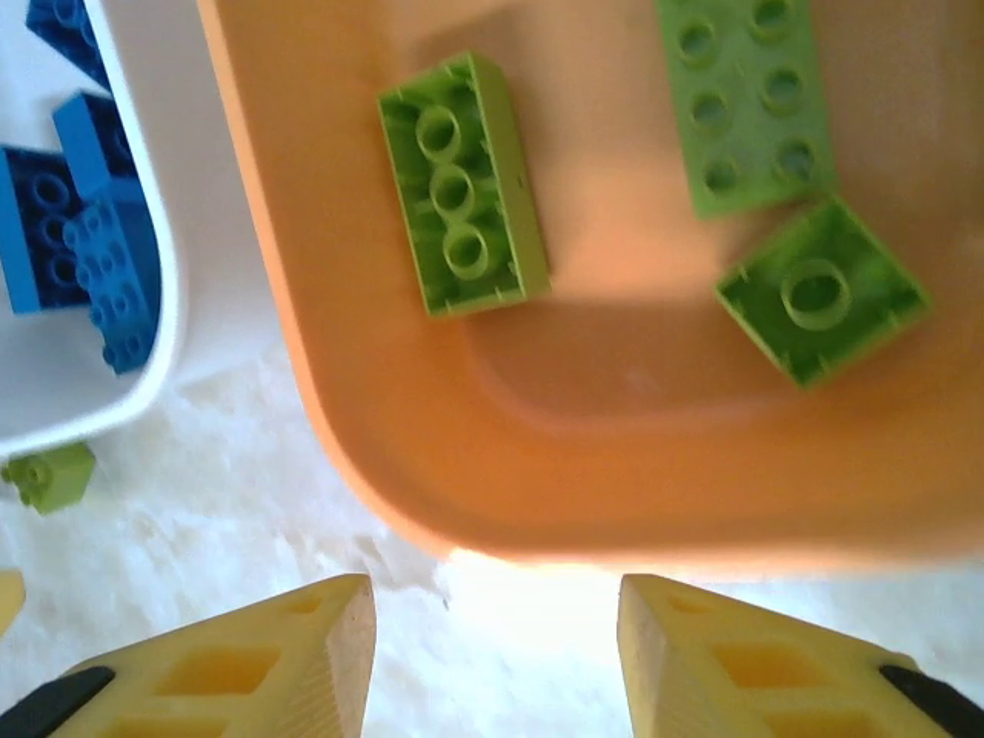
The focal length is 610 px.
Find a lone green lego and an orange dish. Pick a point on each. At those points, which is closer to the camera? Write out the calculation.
Lone green lego: at (49, 478), depth ≈ 27.6 cm
Orange dish: at (386, 463), depth ≈ 14.3 cm
Compare the depths: 14.3 < 27.6
Answer: orange dish
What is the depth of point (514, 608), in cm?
20.9
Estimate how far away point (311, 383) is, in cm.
14.1
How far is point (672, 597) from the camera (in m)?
0.081
